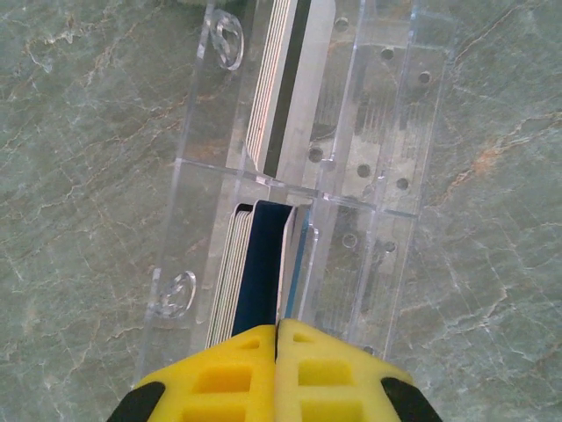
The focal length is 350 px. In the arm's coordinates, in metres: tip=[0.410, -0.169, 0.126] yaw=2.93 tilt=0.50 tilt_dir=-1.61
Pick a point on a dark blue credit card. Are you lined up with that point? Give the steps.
Dark blue credit card: pixel (263, 264)
Going straight down, the gripper lands at: (301, 277)
Gap right in the image ~ -0.008 m
Gap up in the image ~ 0.018 m
Image right, in the arm's axes = (cos(yaw), sin(yaw)) = (cos(2.93), sin(2.93)) = (-0.978, 0.210)
Image up, in the arm's axes = (-sin(yaw), cos(yaw)) = (-0.210, -0.978)
Move = gap right * image right + gap up * image up = -0.008 * (-0.978, 0.210) + 0.018 * (-0.210, -0.978) = (0.004, -0.019) m
Target = tip + move = (0.410, -0.169) + (0.004, -0.019) = (0.414, -0.188) m
Distance to move = sqrt(0.004**2 + (-0.019)**2) = 0.019 m
Lined up (within 0.02 m)? 0.019 < 0.02, so yes
